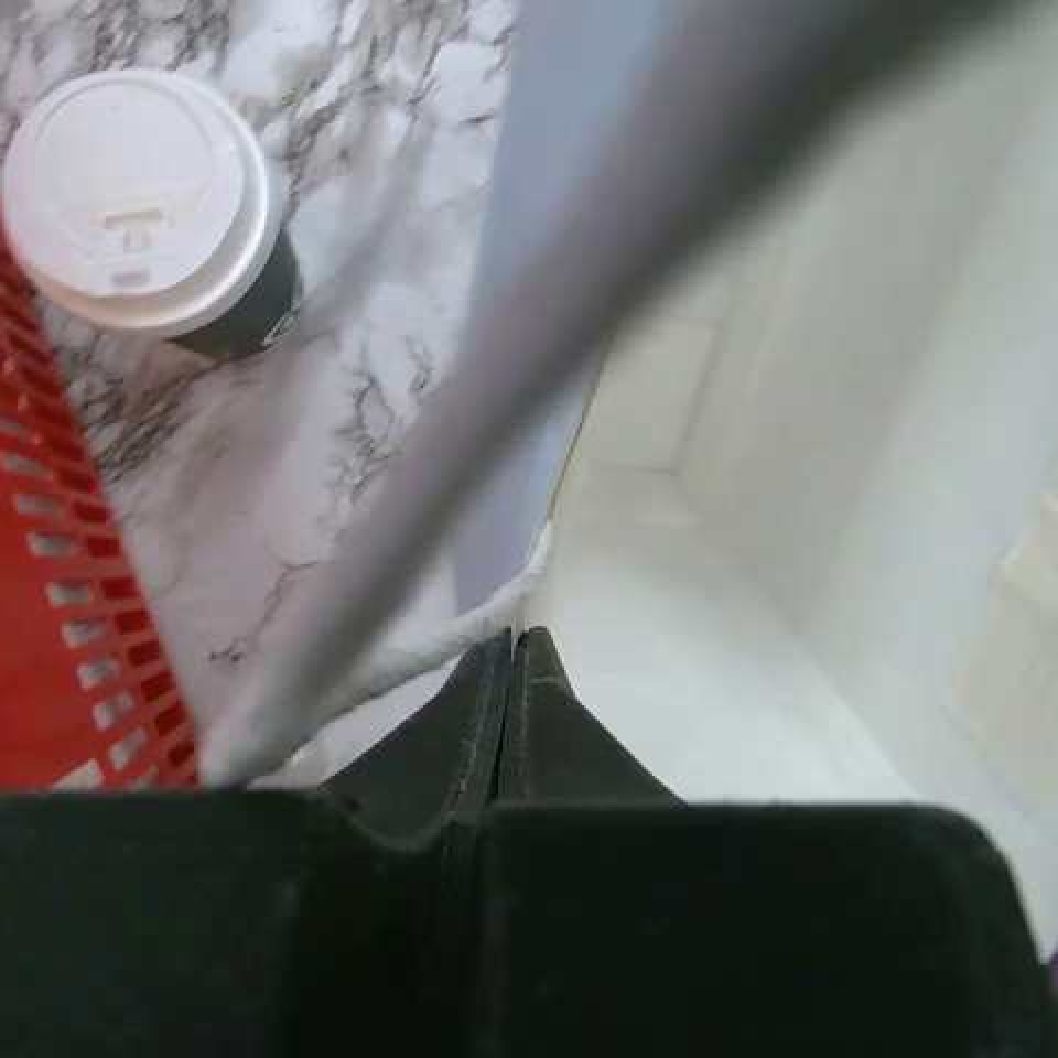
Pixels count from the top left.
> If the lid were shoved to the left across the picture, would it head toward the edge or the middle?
the edge
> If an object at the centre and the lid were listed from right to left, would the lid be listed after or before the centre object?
after
